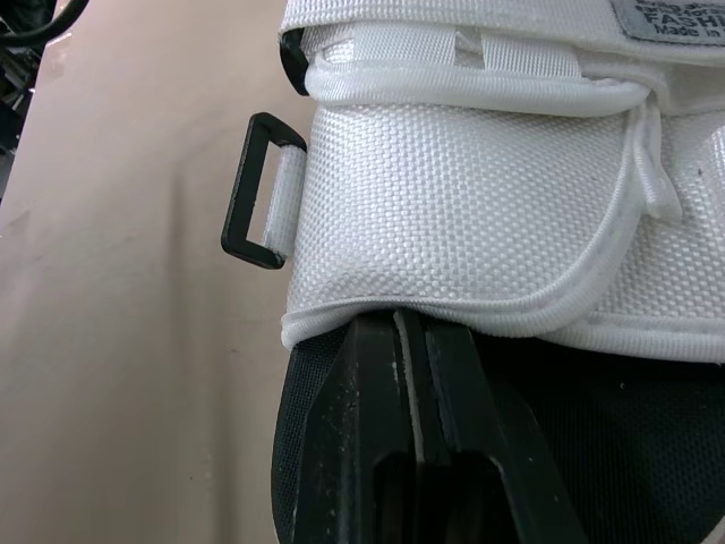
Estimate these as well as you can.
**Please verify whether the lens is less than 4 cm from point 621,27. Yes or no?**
No

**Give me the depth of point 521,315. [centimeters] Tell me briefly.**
7.2 cm, roughly.

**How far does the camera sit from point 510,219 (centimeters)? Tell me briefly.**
7.9 cm, roughly.

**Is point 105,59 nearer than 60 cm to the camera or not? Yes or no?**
Yes

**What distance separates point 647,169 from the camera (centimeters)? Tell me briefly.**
Depth: 8.8 cm.

